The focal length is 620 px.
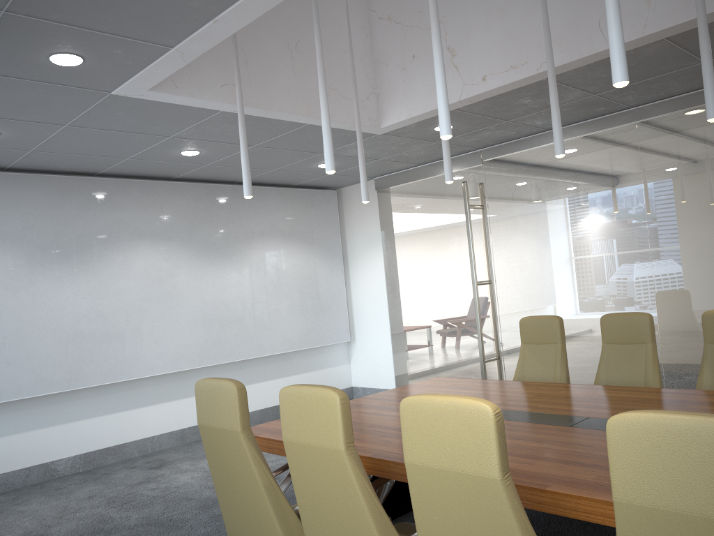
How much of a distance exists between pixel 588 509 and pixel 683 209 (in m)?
4.95

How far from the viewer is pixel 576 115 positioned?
22.6ft

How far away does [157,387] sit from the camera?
7.95 metres

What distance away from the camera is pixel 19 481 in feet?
22.2

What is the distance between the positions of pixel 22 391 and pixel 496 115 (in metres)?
5.88

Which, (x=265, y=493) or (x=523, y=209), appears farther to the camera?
(x=523, y=209)

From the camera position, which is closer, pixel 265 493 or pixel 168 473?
pixel 265 493

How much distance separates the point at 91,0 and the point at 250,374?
635cm

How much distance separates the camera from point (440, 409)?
224cm

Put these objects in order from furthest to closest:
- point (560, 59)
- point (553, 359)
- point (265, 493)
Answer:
point (553, 359) → point (560, 59) → point (265, 493)

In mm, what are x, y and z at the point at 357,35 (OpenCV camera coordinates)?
(4, -2427, 6454)

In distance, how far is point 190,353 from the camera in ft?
26.5

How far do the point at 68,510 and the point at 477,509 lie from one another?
16.4 feet

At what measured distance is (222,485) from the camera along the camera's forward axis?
3513mm

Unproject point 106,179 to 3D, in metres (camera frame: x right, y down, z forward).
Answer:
(-3.05, -1.08, 7.52)

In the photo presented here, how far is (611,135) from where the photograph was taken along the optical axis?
6989mm

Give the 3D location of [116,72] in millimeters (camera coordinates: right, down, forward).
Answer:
(-1703, -1382, 4384)

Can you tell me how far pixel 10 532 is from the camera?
5.37m

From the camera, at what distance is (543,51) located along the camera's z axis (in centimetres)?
520

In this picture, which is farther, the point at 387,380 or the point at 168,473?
the point at 387,380

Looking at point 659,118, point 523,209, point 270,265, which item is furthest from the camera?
point 270,265

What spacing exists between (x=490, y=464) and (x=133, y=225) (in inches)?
260

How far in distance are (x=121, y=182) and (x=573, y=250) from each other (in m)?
5.56
